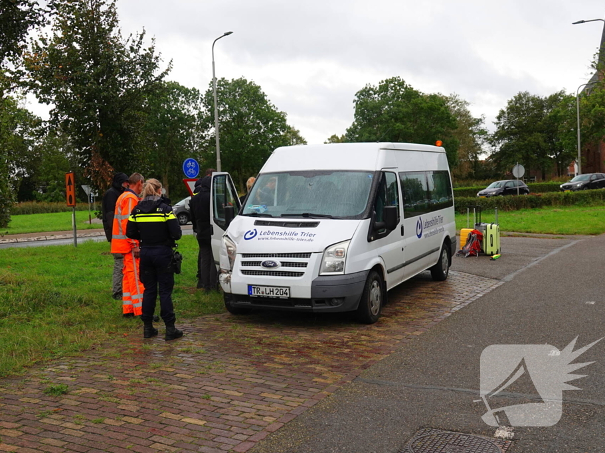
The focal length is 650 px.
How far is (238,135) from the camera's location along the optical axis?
2592 inches

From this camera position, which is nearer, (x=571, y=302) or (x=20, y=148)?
(x=571, y=302)

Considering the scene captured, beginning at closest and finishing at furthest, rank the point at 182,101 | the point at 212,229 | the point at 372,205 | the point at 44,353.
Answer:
1. the point at 44,353
2. the point at 372,205
3. the point at 212,229
4. the point at 182,101

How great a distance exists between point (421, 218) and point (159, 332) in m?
4.54

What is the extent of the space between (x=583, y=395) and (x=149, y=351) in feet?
13.9

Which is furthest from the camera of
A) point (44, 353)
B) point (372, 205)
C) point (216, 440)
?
point (372, 205)

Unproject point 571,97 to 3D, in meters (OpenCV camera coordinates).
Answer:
(19.60, -9.39, 47.72)

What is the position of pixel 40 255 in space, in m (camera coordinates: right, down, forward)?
(-6.89, 0.77, 17.02)

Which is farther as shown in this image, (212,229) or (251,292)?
(212,229)

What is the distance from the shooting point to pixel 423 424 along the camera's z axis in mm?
4753

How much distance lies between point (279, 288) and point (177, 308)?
221 centimetres

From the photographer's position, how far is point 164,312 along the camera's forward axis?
7.39 metres

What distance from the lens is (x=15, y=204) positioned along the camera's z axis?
11762 millimetres

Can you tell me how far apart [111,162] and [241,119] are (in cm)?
5228

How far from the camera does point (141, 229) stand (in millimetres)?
7281

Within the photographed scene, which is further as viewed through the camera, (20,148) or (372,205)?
(20,148)

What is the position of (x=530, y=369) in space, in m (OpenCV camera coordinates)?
(2.11, 1.33, 6.07)

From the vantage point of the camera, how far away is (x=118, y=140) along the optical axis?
16.7 metres

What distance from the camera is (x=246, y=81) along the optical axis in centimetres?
6966

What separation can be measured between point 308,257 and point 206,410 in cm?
287

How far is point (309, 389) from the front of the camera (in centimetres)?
563

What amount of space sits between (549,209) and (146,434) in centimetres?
2939

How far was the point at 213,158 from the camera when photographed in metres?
65.5
